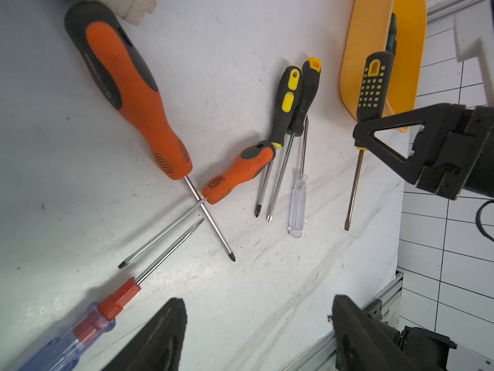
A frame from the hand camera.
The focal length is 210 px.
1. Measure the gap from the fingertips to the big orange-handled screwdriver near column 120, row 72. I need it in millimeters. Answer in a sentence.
Measured at the fingertips, my distance to the big orange-handled screwdriver near column 120, row 72 is 131 mm.
